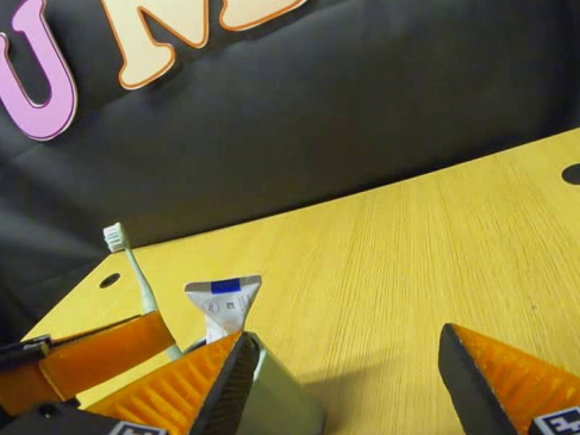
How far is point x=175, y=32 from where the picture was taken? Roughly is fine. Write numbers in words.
Five hundred five millimetres.
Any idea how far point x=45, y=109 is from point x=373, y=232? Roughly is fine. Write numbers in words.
Six hundred thirty-five millimetres.
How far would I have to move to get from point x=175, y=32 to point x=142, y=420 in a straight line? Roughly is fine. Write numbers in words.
Five hundred eighty millimetres.
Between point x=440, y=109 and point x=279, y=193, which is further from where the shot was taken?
Point x=279, y=193.
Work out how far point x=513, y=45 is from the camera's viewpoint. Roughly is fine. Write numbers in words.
Four hundred thirty-nine millimetres.
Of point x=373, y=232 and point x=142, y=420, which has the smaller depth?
Point x=142, y=420.
